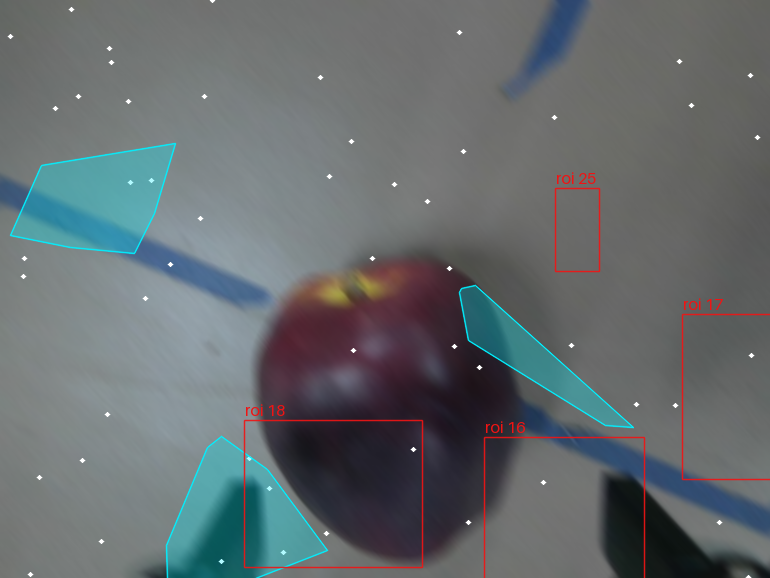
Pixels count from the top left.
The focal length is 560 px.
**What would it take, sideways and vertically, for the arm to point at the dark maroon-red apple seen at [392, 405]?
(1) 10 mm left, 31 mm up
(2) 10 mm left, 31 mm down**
(1) 10 mm left, 31 mm up

